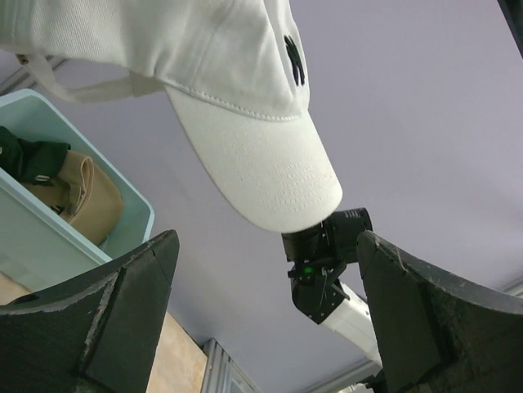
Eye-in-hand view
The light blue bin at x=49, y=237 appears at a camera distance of 0.413 meters.
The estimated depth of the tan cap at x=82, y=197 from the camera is 0.539 meters.
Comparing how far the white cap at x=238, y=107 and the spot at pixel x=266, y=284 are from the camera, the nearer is the white cap at x=238, y=107.
